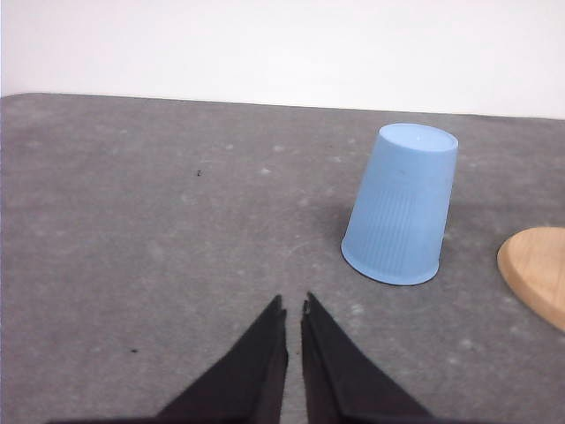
Q1. Find the true width of the upturned cup. Tell me briefly.
A1. About 2.8 inches across.

Q2. How far off is the upturned cup from whoever took this picture? Tell me briefly.
A2. Close to 11.8 inches.

Q3. Measure longest side of the upturned cup. Tell me briefly.
A3. Maybe 5.0 inches.

